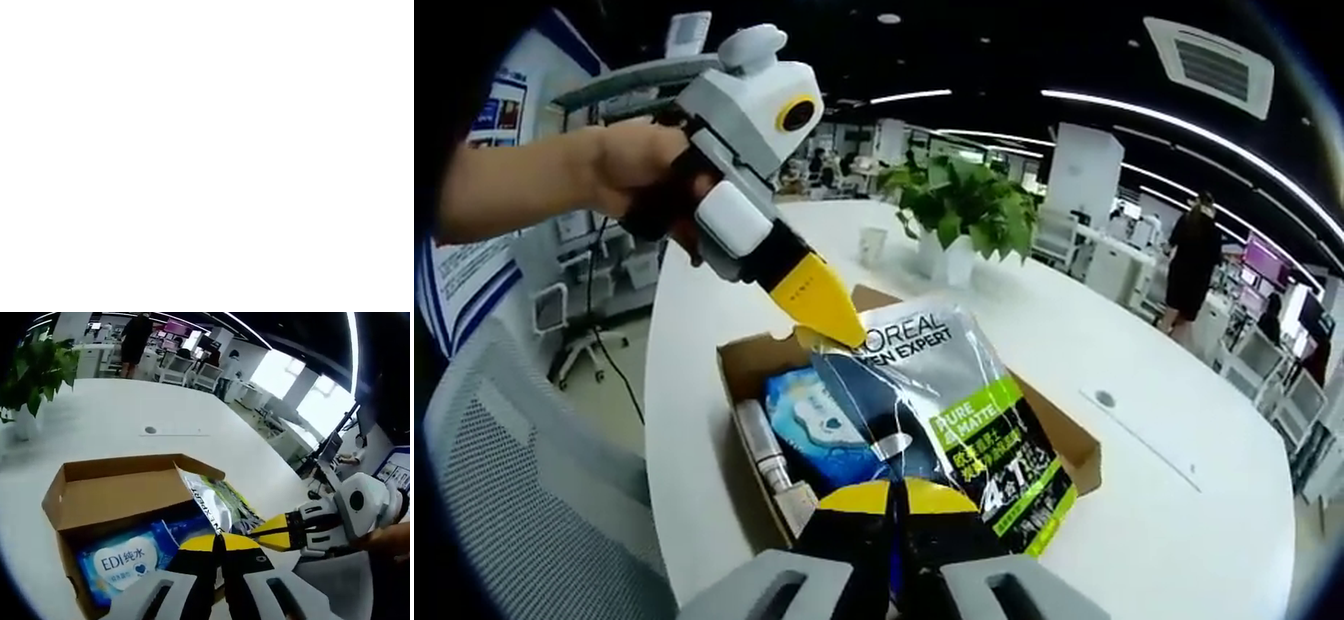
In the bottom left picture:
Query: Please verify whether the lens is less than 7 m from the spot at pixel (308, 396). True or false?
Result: true
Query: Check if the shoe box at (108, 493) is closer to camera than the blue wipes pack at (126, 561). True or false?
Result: false
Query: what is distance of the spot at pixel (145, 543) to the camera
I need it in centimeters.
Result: 20.0 cm
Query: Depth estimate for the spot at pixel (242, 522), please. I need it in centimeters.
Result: 17.0 cm
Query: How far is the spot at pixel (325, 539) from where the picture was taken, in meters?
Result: 0.121 m
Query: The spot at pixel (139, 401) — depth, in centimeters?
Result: 60.5 cm
